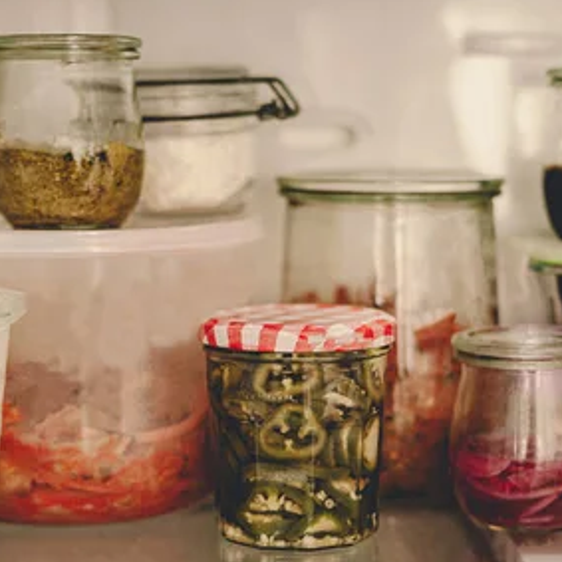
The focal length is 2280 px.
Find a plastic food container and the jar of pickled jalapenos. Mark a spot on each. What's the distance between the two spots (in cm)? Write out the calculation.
Plastic food container: pixel (94, 352), depth ≈ 104.5 cm
Jar of pickled jalapenos: pixel (296, 421), depth ≈ 100.3 cm
Offset across the image ≈ 9.7 cm
Depth offset = 104.5 - 100.3 = 4.2 cm
Total distance = √(offset across the image² + depth offset²) = √(9.7² + 4.2²) = 10.6 cm
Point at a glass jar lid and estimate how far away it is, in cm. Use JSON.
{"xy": [390, 185], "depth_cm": 109.4}
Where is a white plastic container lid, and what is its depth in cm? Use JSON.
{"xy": [60, 243], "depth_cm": 102.9}
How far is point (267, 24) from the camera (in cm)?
118.5
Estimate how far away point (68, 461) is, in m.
1.039
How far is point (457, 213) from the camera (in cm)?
110.2
